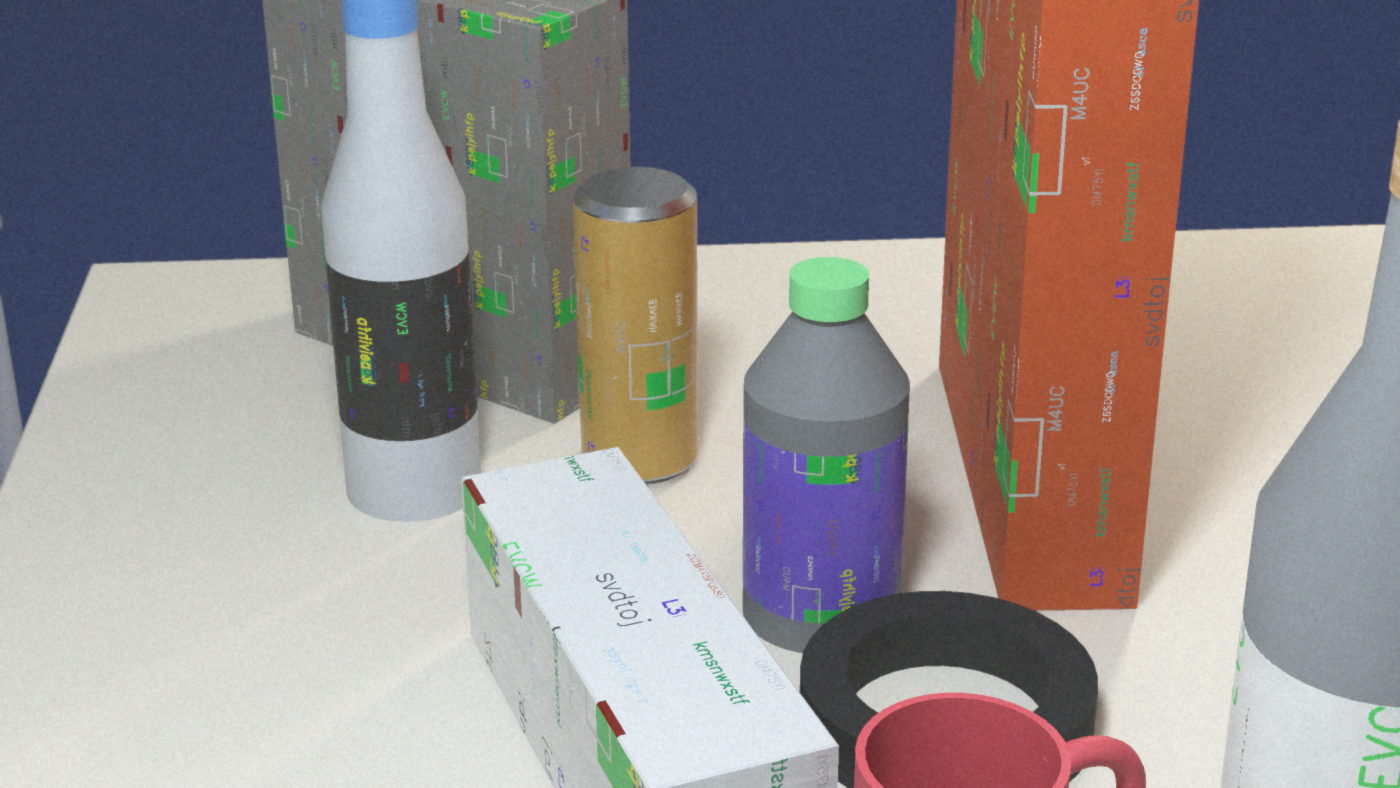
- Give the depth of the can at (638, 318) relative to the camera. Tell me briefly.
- 97.7cm.
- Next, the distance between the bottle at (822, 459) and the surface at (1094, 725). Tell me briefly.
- It's about 14.0cm.
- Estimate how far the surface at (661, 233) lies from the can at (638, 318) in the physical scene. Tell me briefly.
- approx 4.0cm
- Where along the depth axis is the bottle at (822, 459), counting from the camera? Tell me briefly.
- 86.0cm from the camera.
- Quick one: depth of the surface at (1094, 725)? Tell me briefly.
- I'd estimate 84.3cm.
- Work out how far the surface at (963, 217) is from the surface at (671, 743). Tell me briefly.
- The distance is about 37.1cm.
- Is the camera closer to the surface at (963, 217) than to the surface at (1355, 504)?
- No.
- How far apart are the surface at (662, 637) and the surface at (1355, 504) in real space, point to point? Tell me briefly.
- 26.4cm
